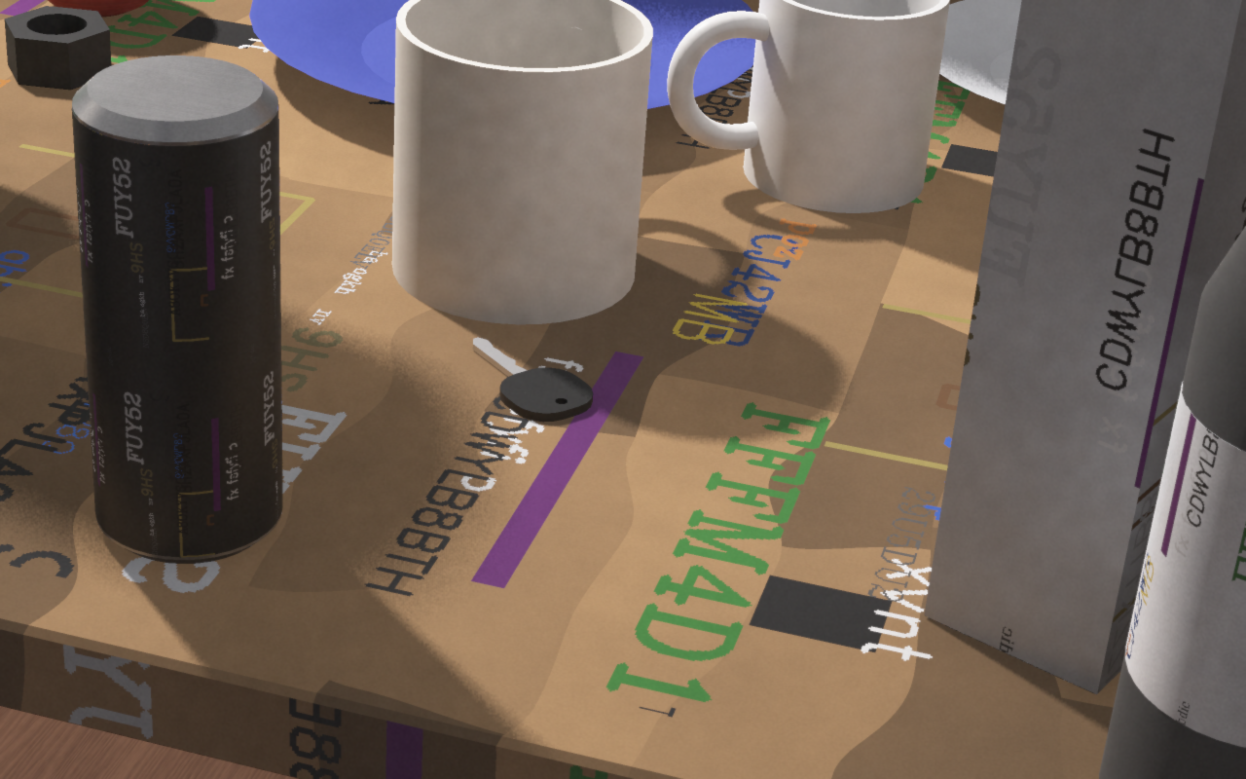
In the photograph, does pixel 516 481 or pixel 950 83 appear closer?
pixel 516 481

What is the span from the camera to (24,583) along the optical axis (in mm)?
623

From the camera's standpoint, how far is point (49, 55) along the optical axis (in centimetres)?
92.0

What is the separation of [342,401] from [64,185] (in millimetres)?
191

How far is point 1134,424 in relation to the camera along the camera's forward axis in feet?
1.876

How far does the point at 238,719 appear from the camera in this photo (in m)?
0.599

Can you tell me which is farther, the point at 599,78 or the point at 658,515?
the point at 599,78

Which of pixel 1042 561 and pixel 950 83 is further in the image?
pixel 950 83

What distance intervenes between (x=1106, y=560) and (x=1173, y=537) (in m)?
0.068

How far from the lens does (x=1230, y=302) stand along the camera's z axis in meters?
0.497

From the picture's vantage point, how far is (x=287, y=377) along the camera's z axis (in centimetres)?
73.3

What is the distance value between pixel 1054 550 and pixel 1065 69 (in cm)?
13.2

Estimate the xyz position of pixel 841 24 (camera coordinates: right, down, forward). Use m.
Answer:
(0.080, -0.134, 0.835)

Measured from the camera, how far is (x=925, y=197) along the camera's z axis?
0.889 meters

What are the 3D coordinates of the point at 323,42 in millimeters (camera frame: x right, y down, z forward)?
(-127, -147, 964)

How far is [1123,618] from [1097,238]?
0.110 metres

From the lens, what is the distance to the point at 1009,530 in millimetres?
608
